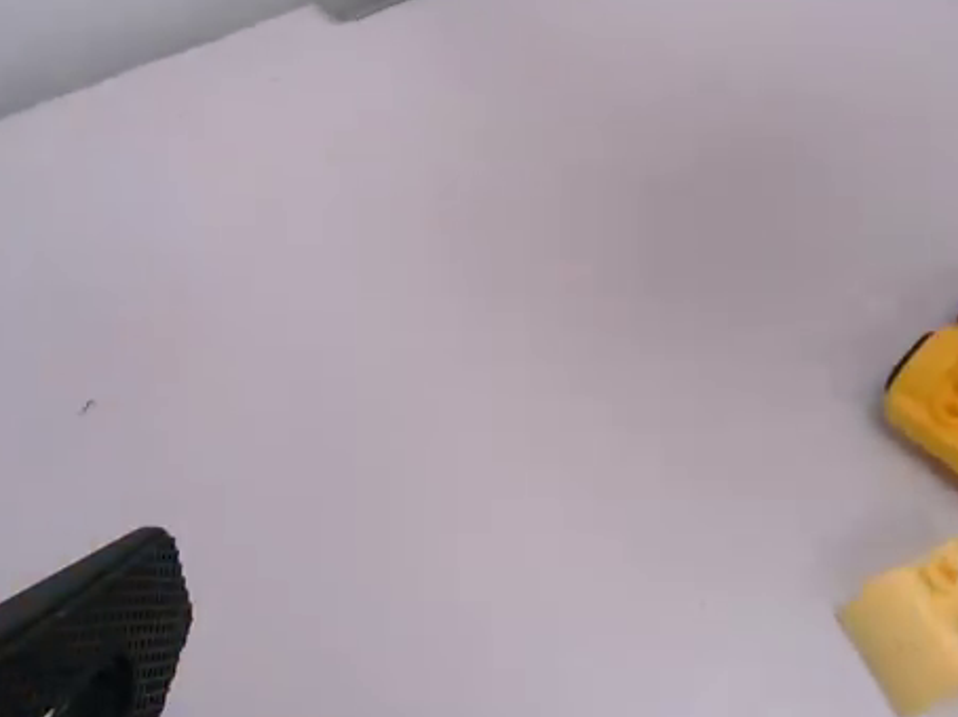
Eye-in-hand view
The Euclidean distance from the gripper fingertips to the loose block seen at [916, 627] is one hundred sixty-eight millimetres.
